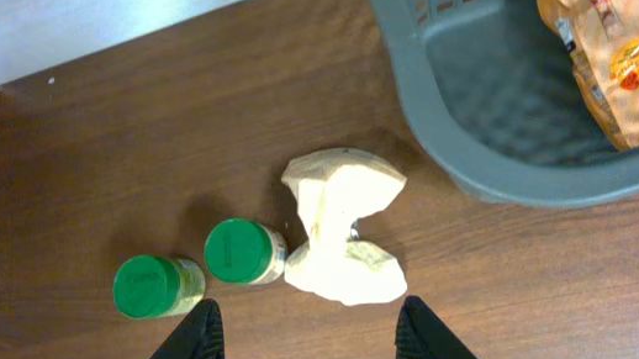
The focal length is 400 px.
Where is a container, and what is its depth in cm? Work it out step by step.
Pixel: (159, 283)
Edge pixels: (114, 287), (204, 287)
Size in the image = 204 - 114 = 90 px
Real size: about 9.6 cm
Distance from the camera = focal length * real size / size in the image = 400 * 9.6 / 90 = 42.7 cm
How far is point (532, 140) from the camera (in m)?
0.424
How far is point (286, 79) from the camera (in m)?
0.539
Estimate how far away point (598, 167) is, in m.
0.170
